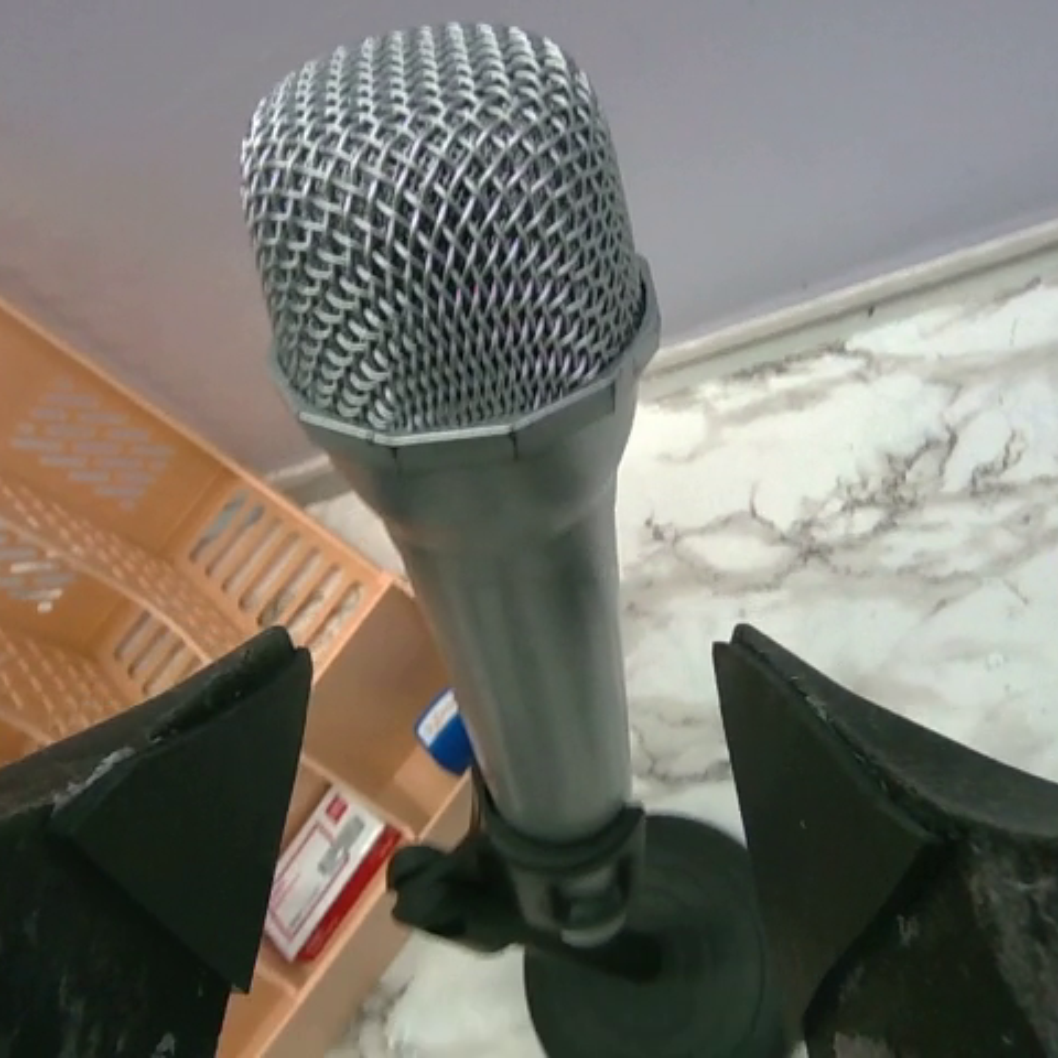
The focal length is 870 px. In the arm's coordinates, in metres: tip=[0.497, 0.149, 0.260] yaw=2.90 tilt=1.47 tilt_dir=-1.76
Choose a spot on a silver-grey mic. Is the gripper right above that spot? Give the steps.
Silver-grey mic: at (459, 287)
Going straight down, the gripper lands at: (508, 648)
Error right in the picture ~ 0.031 m, ignoring height (the point only appears left of the landing spot because of the viewpoint)
Error up in the picture ~ 0.005 m
Picture right, in the arm's axes = (cos(yaw), sin(yaw)) = (cos(2.90), sin(2.90)) = (-0.971, 0.239)
Picture up, in the arm's axes = (-sin(yaw), cos(yaw)) = (-0.239, -0.971)
Move = error right * picture right + error up * picture up = 0.031 * (-0.971, 0.239) + 0.005 * (-0.239, -0.971) = (-0.031, 0.003) m
Goal = tip + move = (0.497, 0.149) + (-0.031, 0.003) = (0.466, 0.152) m
Distance to move = sqrt((-0.031)**2 + 0.003**2) = 0.031 m
Lined up (within 0.02 m)? 0.031 >= 0.02, so no
